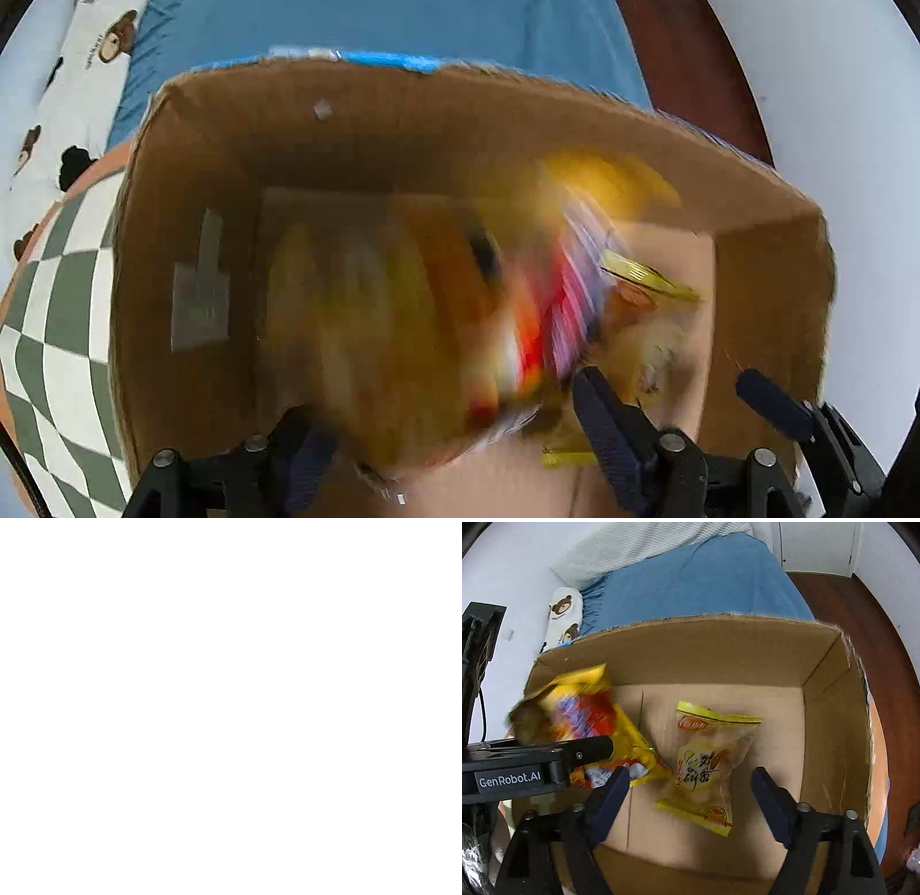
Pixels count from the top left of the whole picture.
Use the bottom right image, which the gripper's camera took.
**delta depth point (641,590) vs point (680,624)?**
about 71.0 cm

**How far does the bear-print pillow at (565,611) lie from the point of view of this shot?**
about 87.2 cm

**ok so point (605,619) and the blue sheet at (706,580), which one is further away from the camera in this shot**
point (605,619)

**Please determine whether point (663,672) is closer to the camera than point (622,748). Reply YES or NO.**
NO

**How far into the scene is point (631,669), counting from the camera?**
about 18.4 cm

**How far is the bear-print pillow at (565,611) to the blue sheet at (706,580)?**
about 88.7 cm

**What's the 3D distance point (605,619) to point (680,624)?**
about 97.3 cm

